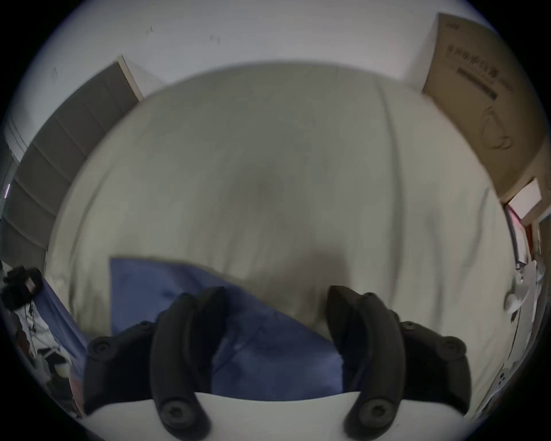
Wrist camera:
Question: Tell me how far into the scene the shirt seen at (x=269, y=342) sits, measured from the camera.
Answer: about 8.8 centimetres

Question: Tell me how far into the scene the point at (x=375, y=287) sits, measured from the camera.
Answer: about 9.7 centimetres

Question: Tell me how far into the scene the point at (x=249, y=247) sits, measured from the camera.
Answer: about 12.0 centimetres

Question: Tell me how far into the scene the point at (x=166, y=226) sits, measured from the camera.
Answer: about 13.5 centimetres

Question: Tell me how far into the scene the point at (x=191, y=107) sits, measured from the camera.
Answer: about 25.8 centimetres

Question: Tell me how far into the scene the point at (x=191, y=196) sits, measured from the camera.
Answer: about 14.7 centimetres

